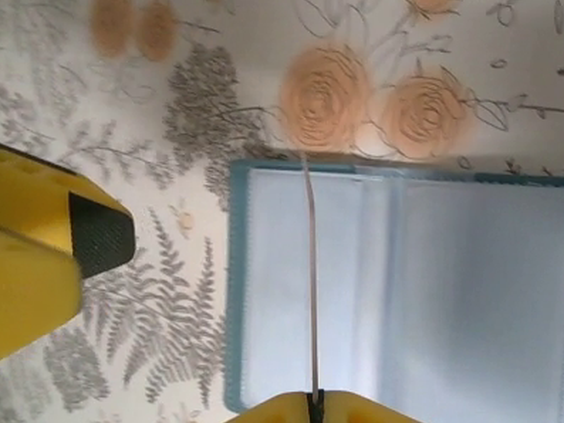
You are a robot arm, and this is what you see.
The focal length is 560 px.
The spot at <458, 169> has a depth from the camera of 16.6 cm.
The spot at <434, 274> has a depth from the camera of 16.4 cm.
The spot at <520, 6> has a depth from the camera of 15.0 cm.
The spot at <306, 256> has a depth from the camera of 19.8 cm.
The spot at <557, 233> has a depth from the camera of 14.3 cm.
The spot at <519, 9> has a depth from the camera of 15.0 cm.
